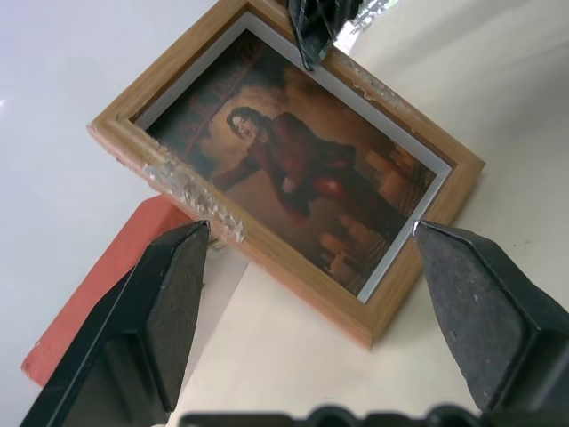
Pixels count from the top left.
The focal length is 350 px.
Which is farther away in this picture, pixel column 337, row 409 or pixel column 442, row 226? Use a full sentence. Out of pixel column 337, row 409 and pixel column 442, row 226, the one further from the camera is pixel column 442, row 226.
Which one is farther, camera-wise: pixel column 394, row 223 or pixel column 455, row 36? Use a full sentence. Looking at pixel column 394, row 223 and pixel column 455, row 36, the one further back is pixel column 455, row 36.
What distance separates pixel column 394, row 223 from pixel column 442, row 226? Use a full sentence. In the real scene, pixel column 394, row 223 and pixel column 442, row 226 are separated by 105 mm, point to point.
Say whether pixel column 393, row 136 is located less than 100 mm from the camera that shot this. No.
